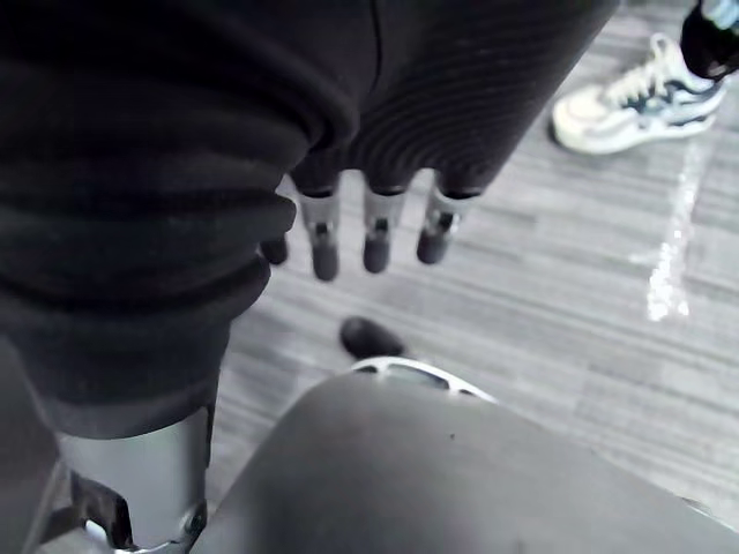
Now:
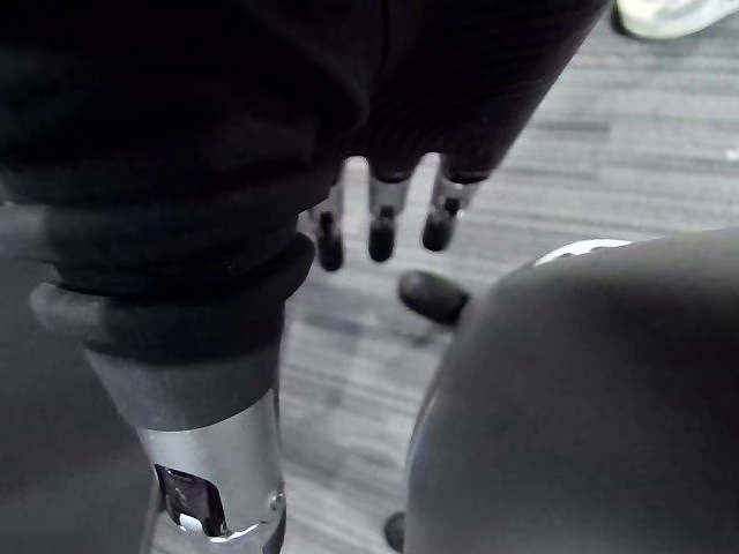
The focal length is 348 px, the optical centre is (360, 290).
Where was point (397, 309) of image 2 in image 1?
[336, 351]
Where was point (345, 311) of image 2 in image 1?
[286, 347]
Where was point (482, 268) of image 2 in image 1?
[419, 324]
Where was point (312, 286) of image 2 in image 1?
[257, 318]
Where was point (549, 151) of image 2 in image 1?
[486, 230]
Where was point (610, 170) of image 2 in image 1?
[534, 255]
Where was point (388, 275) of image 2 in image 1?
[332, 318]
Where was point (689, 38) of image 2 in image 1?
[610, 156]
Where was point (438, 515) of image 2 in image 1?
out of view
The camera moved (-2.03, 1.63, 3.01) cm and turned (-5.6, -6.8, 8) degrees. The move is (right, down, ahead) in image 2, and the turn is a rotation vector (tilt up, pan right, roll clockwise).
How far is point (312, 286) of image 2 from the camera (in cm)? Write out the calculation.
Same point in image 1: (257, 318)
Lens distortion: small
With the camera's turn undone = (257, 318) rotated by (5.6, 6.8, -8) degrees = (303, 294)
Parallax in x = 303 − 312 = -9 px, too small to triangulate
Estimated depth ≈ 62.4 cm
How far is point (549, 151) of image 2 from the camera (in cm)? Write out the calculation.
Same point in image 1: (486, 230)
Lens distortion: small
With the camera's turn undone = (486, 230) rotated by (5.6, 6.8, -8) degrees = (526, 169)
Parallax in x = 526 − 549 = -23 px
Pixels from centre = 526 − 360 = 166 px
Depth = (focal length × move right − pixels from centre × move ahead) ÷ parallax = (348 × (-2.03) − 166 × 3.01) ÷ (-23) = (-706.44 − 499.66) ÷ (-23) = -1206.1 ÷ (-23) = 52.4 cm
